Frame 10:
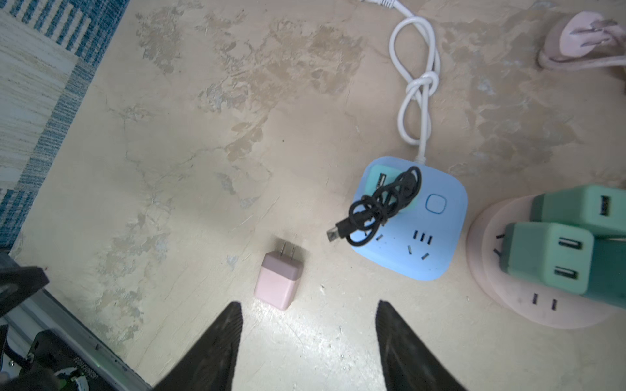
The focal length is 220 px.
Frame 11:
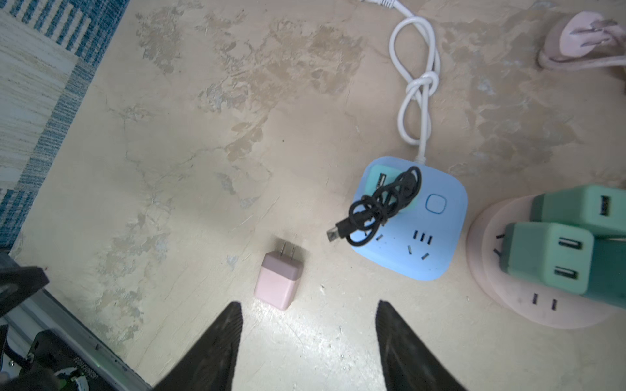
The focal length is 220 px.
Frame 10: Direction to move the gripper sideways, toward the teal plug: right.
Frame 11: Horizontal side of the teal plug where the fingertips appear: left
